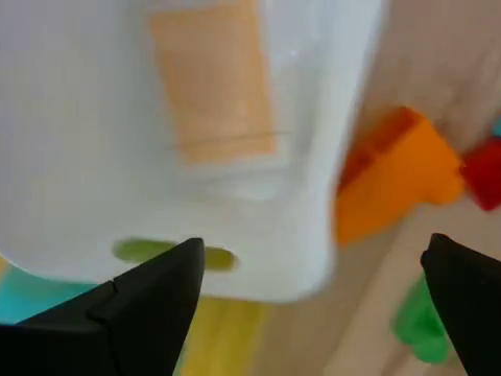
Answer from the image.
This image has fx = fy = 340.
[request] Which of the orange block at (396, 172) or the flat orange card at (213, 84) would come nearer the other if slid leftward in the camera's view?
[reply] the orange block
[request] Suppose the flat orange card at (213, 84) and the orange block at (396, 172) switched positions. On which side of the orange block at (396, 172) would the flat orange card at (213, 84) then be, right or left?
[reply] right
